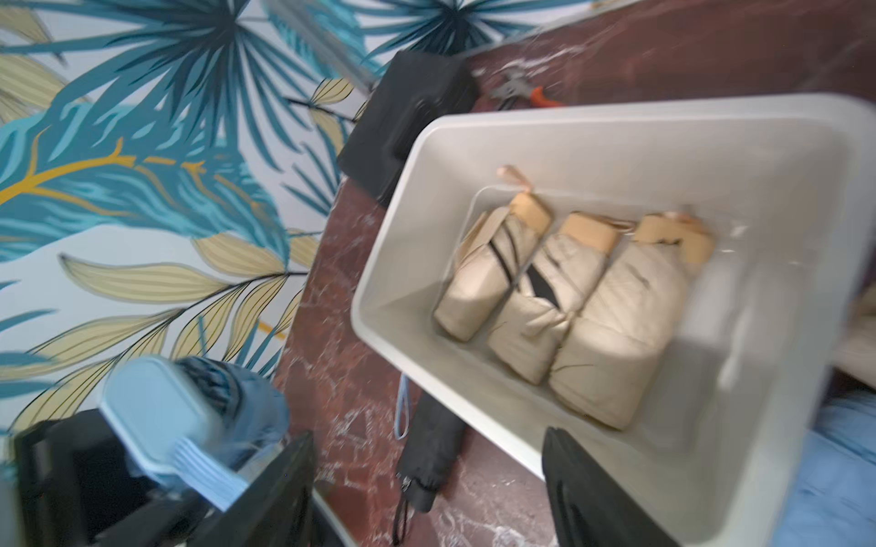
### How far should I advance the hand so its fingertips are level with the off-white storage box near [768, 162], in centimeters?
About 11.6 centimetres.

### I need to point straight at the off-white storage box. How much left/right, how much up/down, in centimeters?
That's 18.6 centimetres to the right and 6.1 centimetres up.

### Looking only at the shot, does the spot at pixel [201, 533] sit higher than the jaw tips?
No.

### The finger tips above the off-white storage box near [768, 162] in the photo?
No.

